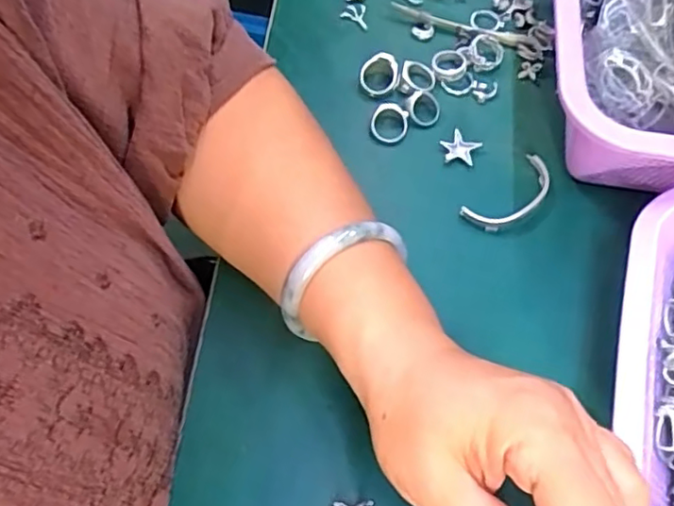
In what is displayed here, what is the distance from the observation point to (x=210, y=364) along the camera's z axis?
0.32m

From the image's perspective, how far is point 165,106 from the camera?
264 millimetres

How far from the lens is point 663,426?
10.75 inches

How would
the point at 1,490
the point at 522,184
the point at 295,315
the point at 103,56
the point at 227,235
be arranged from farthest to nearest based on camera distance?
the point at 522,184, the point at 227,235, the point at 295,315, the point at 103,56, the point at 1,490

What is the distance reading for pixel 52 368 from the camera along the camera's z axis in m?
0.20

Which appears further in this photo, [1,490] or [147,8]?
[147,8]

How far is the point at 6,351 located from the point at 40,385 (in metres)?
0.02

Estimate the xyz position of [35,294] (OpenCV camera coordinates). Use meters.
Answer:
(-0.099, 0.013, 0.199)

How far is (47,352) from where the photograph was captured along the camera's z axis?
0.655 ft

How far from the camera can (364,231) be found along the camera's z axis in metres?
0.27

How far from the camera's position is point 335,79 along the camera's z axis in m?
0.40

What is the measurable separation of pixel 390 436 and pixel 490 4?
0.33 m

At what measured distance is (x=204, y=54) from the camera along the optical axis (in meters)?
0.27

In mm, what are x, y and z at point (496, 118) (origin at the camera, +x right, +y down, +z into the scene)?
(103, -87, 393)

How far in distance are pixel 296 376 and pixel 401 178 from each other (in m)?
0.14

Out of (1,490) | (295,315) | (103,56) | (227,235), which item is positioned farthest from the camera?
(227,235)

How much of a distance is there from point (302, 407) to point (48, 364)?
0.14 meters

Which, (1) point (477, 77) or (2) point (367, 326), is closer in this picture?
(2) point (367, 326)

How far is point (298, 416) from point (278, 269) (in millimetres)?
76

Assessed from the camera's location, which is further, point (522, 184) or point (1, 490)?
point (522, 184)

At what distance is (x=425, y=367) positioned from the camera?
22.5cm

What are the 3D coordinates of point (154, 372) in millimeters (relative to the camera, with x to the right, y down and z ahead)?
(-74, 48, 245)

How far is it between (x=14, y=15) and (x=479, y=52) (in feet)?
0.99
